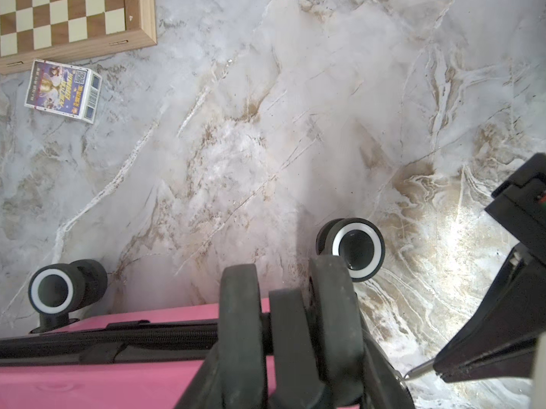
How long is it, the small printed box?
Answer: about 0.089 m
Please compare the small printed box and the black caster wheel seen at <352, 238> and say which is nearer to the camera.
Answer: the black caster wheel
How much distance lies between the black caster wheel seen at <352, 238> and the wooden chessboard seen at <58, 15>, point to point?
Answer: about 0.422 m
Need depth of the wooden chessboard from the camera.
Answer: about 0.309 m
